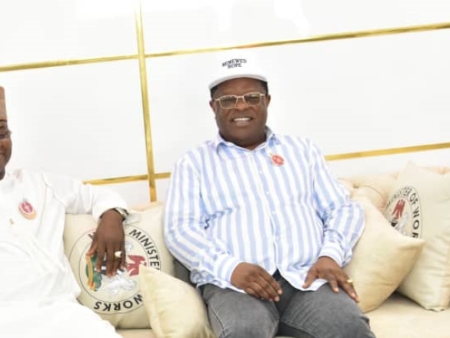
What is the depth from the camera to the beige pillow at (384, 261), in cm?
298.0
